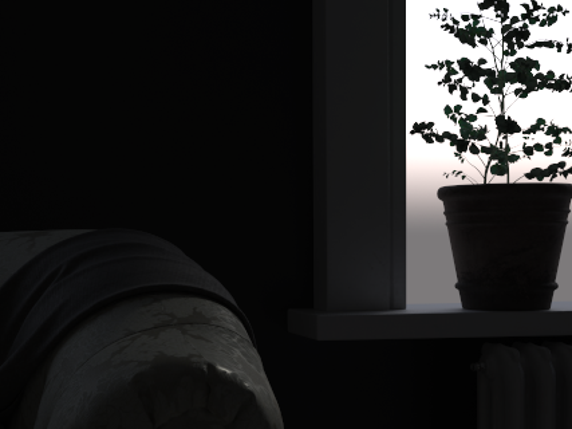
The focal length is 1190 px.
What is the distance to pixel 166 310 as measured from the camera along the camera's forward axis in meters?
1.93

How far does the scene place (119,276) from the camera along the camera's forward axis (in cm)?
207

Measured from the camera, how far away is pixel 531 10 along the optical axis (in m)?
3.38

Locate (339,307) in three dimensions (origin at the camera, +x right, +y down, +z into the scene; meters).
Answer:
(0.15, 0.26, 3.33)

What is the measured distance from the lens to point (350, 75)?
11.0 feet

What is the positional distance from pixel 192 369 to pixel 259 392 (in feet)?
0.37

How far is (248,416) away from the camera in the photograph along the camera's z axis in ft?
5.43

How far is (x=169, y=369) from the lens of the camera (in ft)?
5.43

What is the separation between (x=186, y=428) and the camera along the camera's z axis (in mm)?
1657

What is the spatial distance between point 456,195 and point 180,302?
151 centimetres

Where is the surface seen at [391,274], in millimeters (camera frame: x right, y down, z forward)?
(295, 170, 3413)

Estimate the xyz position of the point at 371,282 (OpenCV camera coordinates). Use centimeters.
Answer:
(24, 19, 335)

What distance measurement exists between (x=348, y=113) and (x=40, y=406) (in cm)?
162

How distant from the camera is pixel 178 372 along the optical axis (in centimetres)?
165

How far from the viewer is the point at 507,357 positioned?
3231 mm
